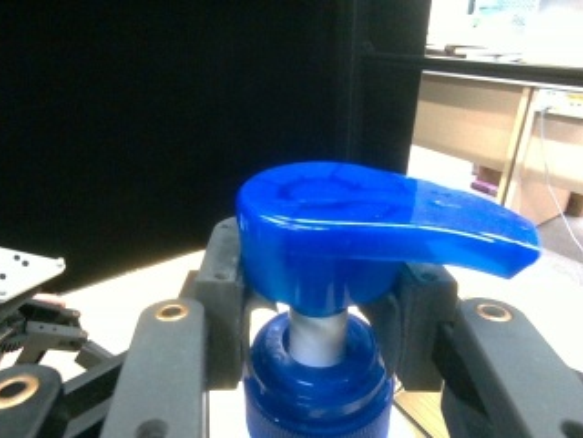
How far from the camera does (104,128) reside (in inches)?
43.48

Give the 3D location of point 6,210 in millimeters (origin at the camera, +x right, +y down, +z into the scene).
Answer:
(-779, -22, 1036)

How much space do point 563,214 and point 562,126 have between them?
0.772 meters

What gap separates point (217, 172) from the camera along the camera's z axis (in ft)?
4.495

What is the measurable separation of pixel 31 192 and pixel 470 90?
1.641 metres

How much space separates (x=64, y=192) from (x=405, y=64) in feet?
3.697

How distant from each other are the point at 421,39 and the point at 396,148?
0.365 m

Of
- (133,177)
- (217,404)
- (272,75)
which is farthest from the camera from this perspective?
(272,75)

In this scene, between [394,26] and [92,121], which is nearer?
[92,121]

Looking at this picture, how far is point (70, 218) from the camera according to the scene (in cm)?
114.5

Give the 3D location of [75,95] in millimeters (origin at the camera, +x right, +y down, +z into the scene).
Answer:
(-581, -331, 1031)

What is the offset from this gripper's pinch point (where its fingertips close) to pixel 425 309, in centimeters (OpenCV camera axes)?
(2.1, 1.0, -4.0)

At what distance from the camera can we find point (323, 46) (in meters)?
1.401

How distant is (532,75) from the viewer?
1.045m

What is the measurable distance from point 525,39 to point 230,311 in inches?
70.80

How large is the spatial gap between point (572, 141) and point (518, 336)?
5.570ft

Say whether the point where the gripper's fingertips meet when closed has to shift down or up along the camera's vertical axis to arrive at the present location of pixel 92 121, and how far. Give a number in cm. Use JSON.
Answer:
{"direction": "up", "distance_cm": 28.0}

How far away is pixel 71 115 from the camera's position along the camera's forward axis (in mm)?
1043

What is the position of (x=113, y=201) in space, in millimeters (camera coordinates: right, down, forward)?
(-554, -54, 1204)

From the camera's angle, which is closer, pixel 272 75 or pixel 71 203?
pixel 71 203

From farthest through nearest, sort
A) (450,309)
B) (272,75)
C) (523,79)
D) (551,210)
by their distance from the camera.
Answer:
(551,210) → (272,75) → (523,79) → (450,309)

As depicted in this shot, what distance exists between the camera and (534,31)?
147.3 centimetres

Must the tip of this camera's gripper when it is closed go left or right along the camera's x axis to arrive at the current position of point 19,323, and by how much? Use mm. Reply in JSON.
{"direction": "left", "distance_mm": 202}

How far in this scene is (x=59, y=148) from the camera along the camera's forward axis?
1.055 metres

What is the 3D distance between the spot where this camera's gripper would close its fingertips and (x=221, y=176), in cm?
130.7

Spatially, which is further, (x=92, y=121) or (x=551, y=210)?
(x=551, y=210)

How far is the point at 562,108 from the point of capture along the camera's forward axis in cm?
141.6
